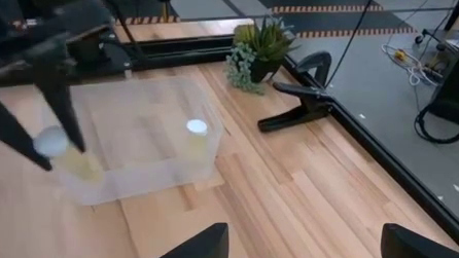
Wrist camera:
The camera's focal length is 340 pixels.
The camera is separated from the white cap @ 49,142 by 27 centimeters.
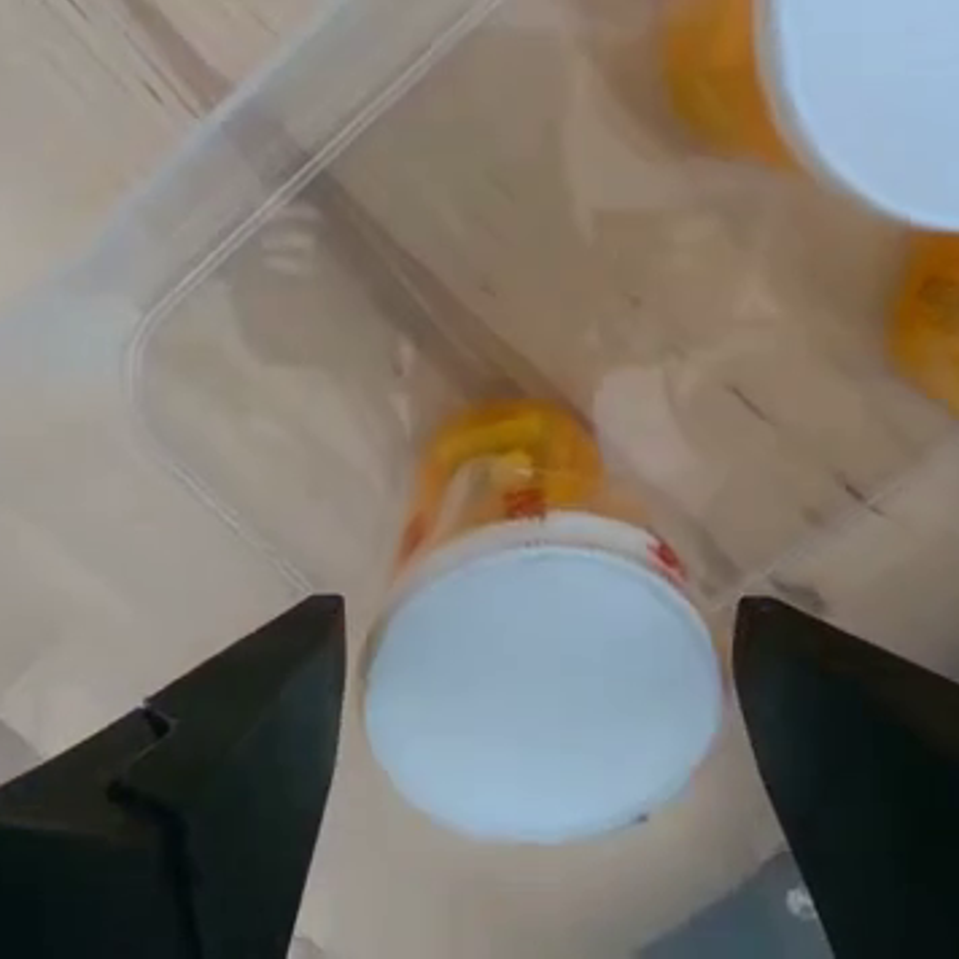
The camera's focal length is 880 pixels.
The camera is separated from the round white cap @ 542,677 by 10 centimeters.
